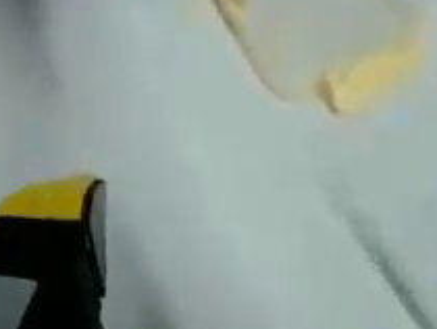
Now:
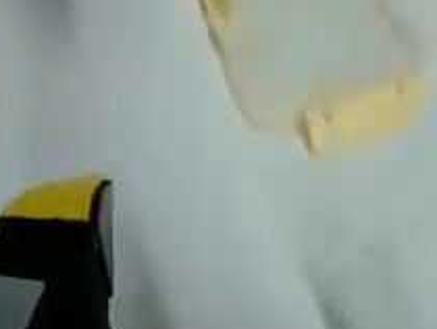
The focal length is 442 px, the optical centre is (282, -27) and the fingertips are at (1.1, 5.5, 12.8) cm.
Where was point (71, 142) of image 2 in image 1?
[103, 138]
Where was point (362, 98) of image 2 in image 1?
[370, 62]
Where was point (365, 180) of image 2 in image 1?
[385, 131]
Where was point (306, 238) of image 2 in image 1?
[339, 186]
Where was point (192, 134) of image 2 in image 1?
[222, 110]
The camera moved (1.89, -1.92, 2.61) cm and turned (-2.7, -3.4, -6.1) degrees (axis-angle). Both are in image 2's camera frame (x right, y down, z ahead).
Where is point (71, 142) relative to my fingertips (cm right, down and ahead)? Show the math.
In image 1: (103, 138)
Lens distortion: too large to triangulate
Estimated depth ≈ 18.3 cm
Right of the camera ≈ -10.1 cm
Down from the camera ≈ 8.1 cm
From the fingertips = (right, down, depth) − fingertips = (-10.1, 8.1, 18.3) − (1.1, 5.5, 12.8) = (-11.2, 2.6, 5.5) cm
Between the fingers? no
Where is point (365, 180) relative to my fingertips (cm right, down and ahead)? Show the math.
In image 1: (385, 131)
Lens distortion: too large to triangulate
Estimated depth ≈ 18.7 cm
Right of the camera ≈ 3.9 cm
Down from the camera ≈ 9.6 cm
From the fingertips = (right, down, depth) − fingertips = (3.9, 9.6, 18.7) − (1.1, 5.5, 12.8) = (2.8, 4.1, 5.9) cm
Between the fingers? no
